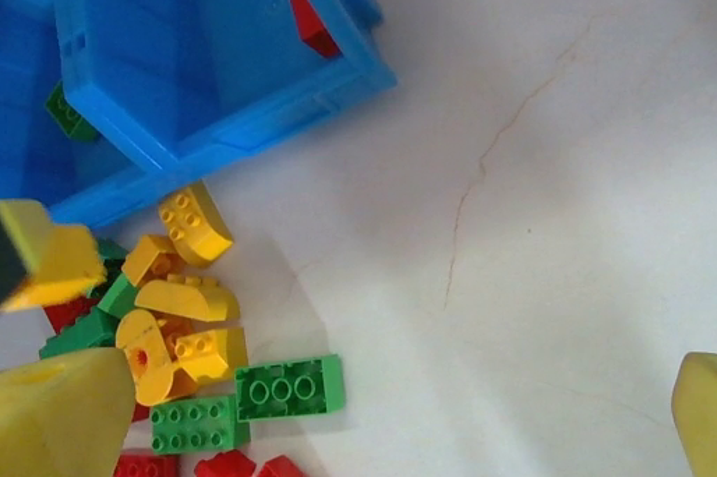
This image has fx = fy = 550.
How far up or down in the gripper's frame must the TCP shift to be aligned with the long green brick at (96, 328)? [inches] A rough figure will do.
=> It's 7 inches down in the gripper's frame.
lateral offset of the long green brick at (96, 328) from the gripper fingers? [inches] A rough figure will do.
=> Just about 8 inches left.
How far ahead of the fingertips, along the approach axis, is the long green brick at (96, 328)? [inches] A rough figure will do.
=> About 9 inches, forward only.
